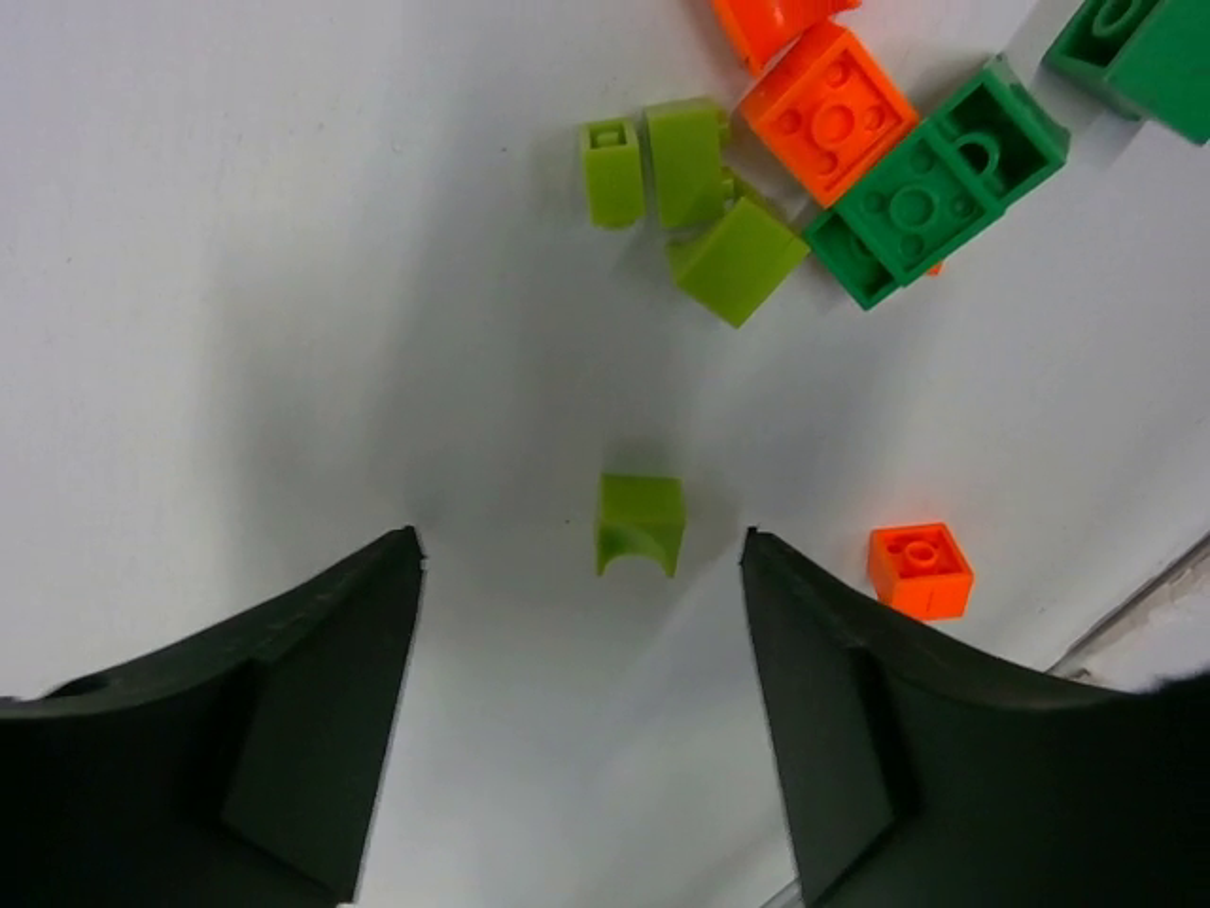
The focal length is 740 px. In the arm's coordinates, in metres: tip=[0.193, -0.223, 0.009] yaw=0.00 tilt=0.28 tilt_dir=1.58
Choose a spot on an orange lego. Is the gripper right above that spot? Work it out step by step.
Orange lego: pixel (921, 570)
Spot straight below the gripper: (579, 526)
Gap right in the image: about 0.070 m
Gap up in the image: about -0.006 m
Image right, in the arm's axes = (cos(yaw), sin(yaw)) = (cos(0.00), sin(0.00)) = (1.000, 0.000)
Image up, in the arm's axes = (-sin(yaw), cos(yaw)) = (0.000, 1.000)
Move = gap right * image right + gap up * image up = 0.070 * (1.000, 0.000) + (-0.006) * (0.000, 1.000) = (0.070, -0.006) m
Goal = tip + move = (0.193, -0.223) + (0.070, -0.006) = (0.263, -0.229) m
Distance to move = sqrt(0.070^2 + (-0.006)^2) = 0.070 m
Lined up (within 0.02 m)? 0.070 >= 0.02, so no
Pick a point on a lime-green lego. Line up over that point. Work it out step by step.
Lime-green lego: pixel (639, 523)
Spot straight below the gripper: (579, 526)
Gap right in the image: about 0.012 m
Gap up in the image: about 0.008 m
Image right, in the arm's axes = (cos(yaw), sin(yaw)) = (cos(0.00), sin(0.00)) = (1.000, 0.000)
Image up, in the arm's axes = (-sin(yaw), cos(yaw)) = (0.000, 1.000)
Move = gap right * image right + gap up * image up = 0.012 * (1.000, 0.000) + 0.008 * (0.000, 1.000) = (0.012, 0.008) m
Goal = tip + move = (0.193, -0.223) + (0.012, 0.008) = (0.205, -0.215) m
Distance to move = sqrt(0.012^2 + 0.008^2) = 0.014 m
Lined up already (within 0.02 m)? 0.014 < 0.02, so yes
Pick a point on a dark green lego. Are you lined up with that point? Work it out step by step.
Dark green lego: pixel (931, 184)
Spot straight below the gripper: (579, 526)
Gap right in the image: about 0.049 m
Gap up in the image: about 0.073 m
Image right, in the arm's axes = (cos(yaw), sin(yaw)) = (cos(0.00), sin(0.00)) = (1.000, 0.000)
Image up, in the arm's axes = (-sin(yaw), cos(yaw)) = (0.000, 1.000)
Move = gap right * image right + gap up * image up = 0.049 * (1.000, 0.000) + 0.073 * (0.000, 1.000) = (0.049, 0.073) m
Goal = tip + move = (0.193, -0.223) + (0.049, 0.073) = (0.242, -0.150) m
Distance to move = sqrt(0.049^2 + 0.073^2) = 0.088 m
Lined up (within 0.02 m)? 0.088 >= 0.02, so no
